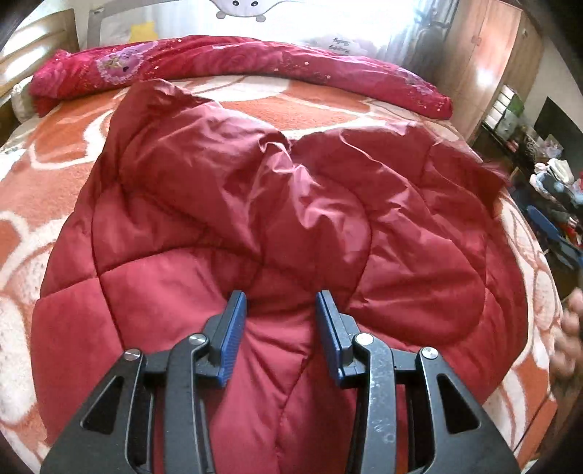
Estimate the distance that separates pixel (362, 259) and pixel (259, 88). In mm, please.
564
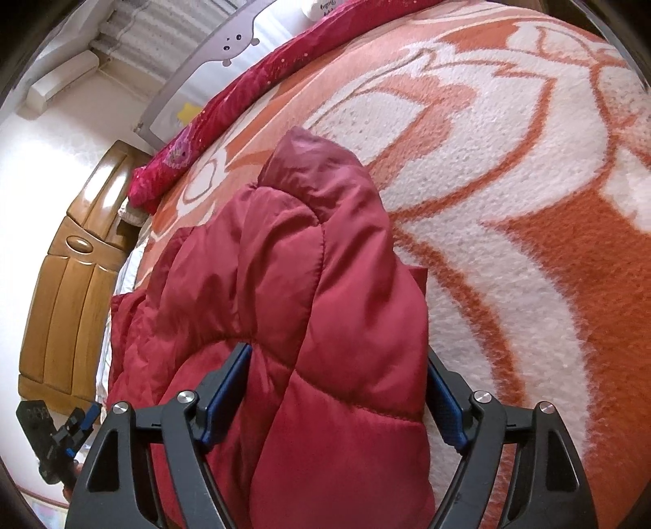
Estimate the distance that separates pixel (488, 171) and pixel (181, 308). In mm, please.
257
